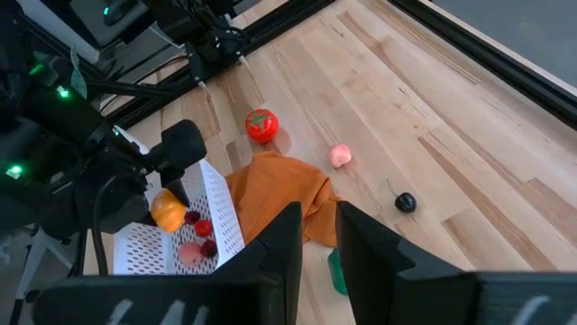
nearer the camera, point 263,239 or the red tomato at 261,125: point 263,239
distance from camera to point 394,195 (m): 0.371
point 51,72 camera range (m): 0.219
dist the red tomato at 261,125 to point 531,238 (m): 0.367
